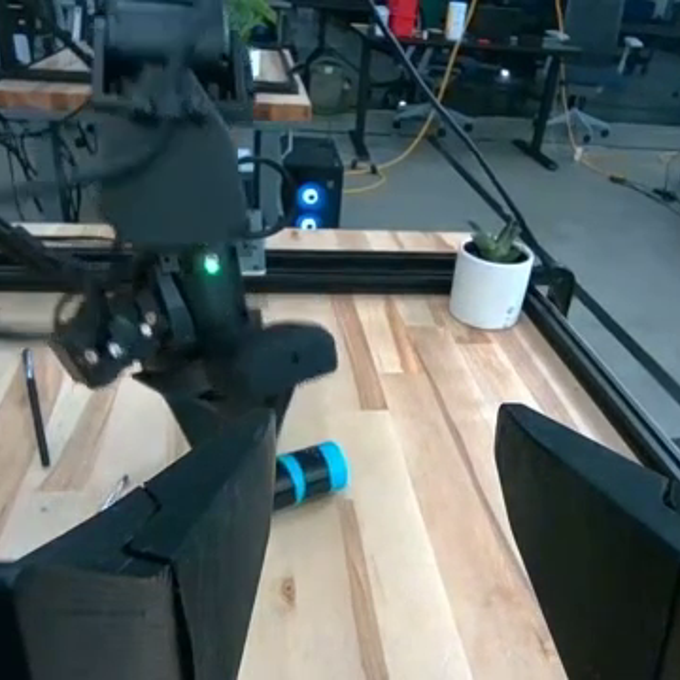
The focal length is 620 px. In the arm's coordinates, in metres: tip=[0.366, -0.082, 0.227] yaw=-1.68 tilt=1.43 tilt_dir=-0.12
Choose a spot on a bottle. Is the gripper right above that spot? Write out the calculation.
Bottle: pixel (305, 471)
Spot straight below the gripper: below the picture
Gap right in the picture ≈ -0.024 m
Gap up in the picture ≈ 0.221 m
Picture right, in the arm's axes = (cos(yaw), sin(yaw)) = (cos(-1.68), sin(-1.68)) = (-0.109, -0.994)
Picture up, in the arm's axes = (-sin(yaw), cos(yaw)) = (0.994, -0.109)
Move = gap right × picture right + gap up × picture up = -0.024 × (-0.109, -0.994) + 0.221 × (0.994, -0.109) = (0.222, 0.000) m
Target = tip + move = (0.366, -0.082) + (0.222, 0.000) = (0.588, -0.082) m
Distance to move = √(0.222² + 0.000²) = 0.222 m
Lined up (within 0.02 m)? 0.222 ≥ 0.02, so no
